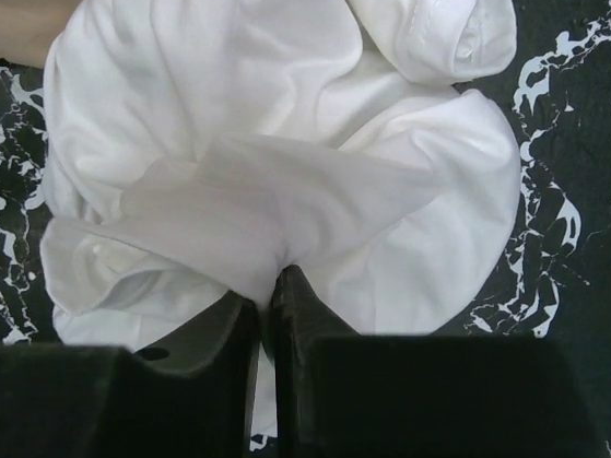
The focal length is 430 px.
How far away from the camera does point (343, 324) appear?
0.093 metres

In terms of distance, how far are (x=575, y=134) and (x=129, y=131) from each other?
0.215m

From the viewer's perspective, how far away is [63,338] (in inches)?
8.16

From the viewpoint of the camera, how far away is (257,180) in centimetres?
15.1

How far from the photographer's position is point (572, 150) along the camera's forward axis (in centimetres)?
22.0

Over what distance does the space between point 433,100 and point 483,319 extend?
12.7cm

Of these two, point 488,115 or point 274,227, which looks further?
point 488,115

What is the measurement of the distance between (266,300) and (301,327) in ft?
0.130

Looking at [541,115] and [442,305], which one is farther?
[541,115]

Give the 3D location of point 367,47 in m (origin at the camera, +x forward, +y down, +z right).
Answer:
(0.180, -0.076, 0.026)

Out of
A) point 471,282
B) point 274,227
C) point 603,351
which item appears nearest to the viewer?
point 274,227

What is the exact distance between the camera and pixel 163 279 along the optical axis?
143 millimetres

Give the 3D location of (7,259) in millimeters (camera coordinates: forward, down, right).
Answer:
(231, 17, -165)

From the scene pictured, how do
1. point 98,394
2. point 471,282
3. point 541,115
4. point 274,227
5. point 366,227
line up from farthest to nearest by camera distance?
point 541,115 > point 471,282 > point 366,227 > point 274,227 > point 98,394

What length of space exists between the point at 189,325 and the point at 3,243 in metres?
0.198

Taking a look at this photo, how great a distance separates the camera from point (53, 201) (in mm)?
209

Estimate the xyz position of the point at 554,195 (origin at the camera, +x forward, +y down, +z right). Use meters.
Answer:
(0.225, -0.018, 0.129)

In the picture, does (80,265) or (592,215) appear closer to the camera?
(80,265)

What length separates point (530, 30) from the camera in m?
0.208

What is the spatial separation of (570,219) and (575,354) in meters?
0.078

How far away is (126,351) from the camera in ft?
0.114

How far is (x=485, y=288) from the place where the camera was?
0.770ft

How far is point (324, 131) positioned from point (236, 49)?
0.047 metres
